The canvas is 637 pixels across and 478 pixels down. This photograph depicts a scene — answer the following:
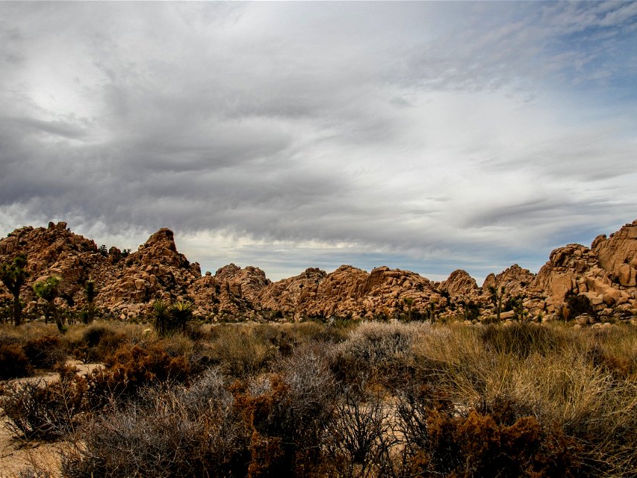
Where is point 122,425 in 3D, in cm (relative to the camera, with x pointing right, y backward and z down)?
(-213, -395, 203)

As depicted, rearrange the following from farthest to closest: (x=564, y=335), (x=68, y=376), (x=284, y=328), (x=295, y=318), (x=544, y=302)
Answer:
(x=295, y=318)
(x=544, y=302)
(x=284, y=328)
(x=564, y=335)
(x=68, y=376)

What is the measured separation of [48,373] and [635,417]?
14.4 metres

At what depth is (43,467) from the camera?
3901mm

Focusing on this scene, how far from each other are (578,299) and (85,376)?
2109 inches

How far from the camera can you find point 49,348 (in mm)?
13665

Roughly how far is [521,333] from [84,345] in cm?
1660

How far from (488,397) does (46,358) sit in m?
14.3

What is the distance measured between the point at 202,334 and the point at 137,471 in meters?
16.8

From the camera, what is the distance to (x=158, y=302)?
71.1ft

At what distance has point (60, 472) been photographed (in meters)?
3.74

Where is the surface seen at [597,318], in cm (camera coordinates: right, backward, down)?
(2670, -3676, 767)

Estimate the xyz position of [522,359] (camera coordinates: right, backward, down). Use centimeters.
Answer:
(350, -655, 209)

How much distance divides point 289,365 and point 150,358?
8.83 ft

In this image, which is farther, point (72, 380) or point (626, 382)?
point (72, 380)

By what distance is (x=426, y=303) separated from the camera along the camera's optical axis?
209 feet

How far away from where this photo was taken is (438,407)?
4.03 metres

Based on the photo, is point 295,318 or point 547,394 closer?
point 547,394

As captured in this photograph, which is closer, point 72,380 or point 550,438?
point 550,438

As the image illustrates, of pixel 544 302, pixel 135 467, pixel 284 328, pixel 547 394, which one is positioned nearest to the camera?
pixel 135 467

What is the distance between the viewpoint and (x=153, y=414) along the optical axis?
4408 millimetres

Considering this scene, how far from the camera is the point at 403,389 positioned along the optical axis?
4.90 meters

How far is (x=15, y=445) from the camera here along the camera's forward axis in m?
5.68
